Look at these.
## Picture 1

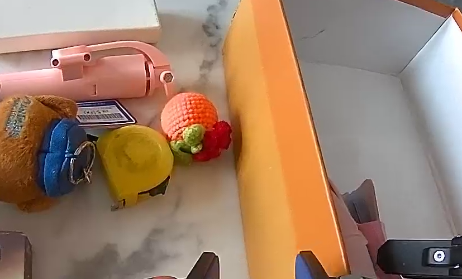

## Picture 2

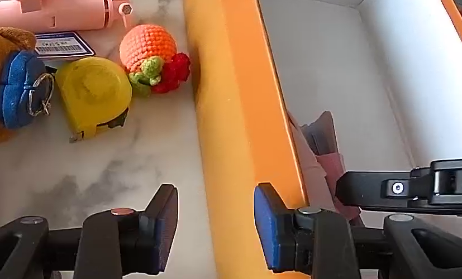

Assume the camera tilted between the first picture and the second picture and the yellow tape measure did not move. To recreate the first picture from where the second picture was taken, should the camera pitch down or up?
up
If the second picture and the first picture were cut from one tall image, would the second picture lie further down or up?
down
